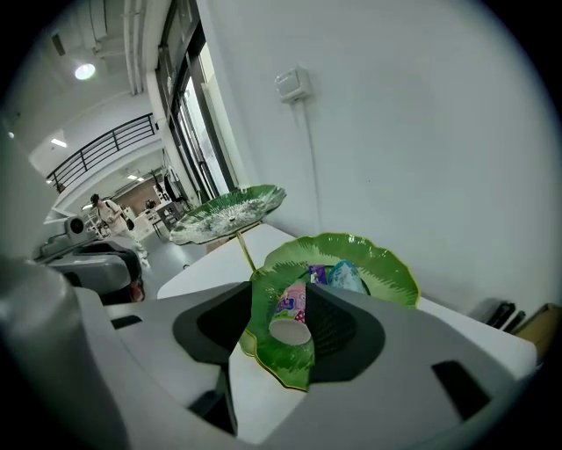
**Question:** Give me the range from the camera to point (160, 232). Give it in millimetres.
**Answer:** Around 3168mm.

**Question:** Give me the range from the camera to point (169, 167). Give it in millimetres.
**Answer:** Around 2897mm.

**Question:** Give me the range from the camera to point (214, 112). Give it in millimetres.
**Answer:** Around 1122mm.

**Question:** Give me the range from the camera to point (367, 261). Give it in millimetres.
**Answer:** Around 164mm.

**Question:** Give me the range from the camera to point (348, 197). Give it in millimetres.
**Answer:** Around 375mm.

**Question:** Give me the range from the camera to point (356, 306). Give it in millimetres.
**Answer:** Around 62mm.

